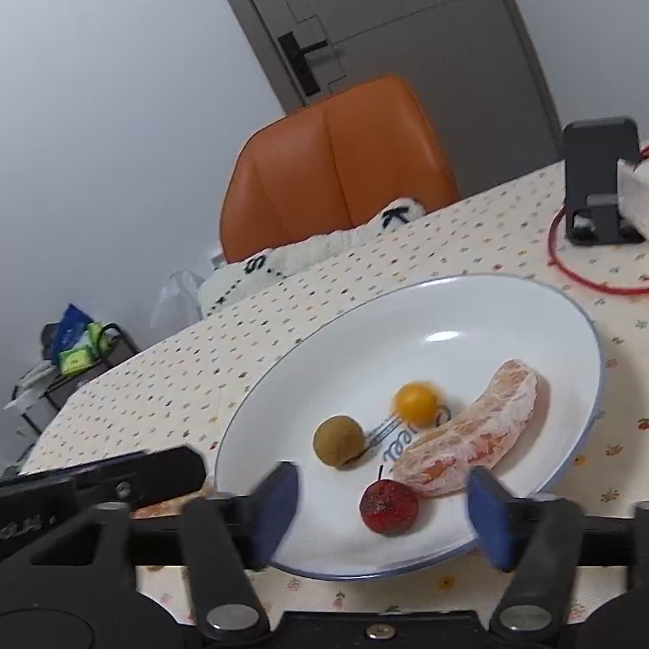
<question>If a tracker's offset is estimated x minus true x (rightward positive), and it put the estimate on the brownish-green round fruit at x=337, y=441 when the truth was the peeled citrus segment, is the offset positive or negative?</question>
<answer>Negative</answer>
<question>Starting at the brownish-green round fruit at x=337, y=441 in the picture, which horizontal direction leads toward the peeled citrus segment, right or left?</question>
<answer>Right</answer>
